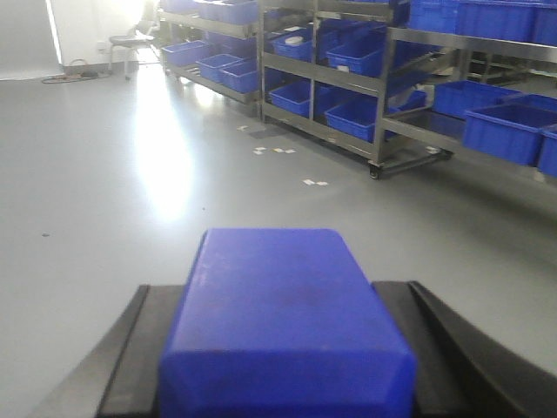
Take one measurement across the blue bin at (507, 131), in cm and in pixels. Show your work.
Physical size ≈ 31.4 cm
Edges: (466, 122), (542, 139)
Size in the image = sqrt((542 - 466)^2 + (139 - 122)^2) = 78 px
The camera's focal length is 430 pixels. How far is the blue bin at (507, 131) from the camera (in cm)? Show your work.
Depth = focal length * physical size / size in the image = 430 * 31.4 / 78 = 173.1 cm
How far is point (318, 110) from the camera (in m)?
3.01
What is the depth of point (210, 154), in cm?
289.0
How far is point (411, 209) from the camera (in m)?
2.20
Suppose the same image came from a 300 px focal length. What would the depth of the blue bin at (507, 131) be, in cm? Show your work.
Depth = focal length * physical size / size in the image = 300 * 31.4 / 78 = 120.8 cm
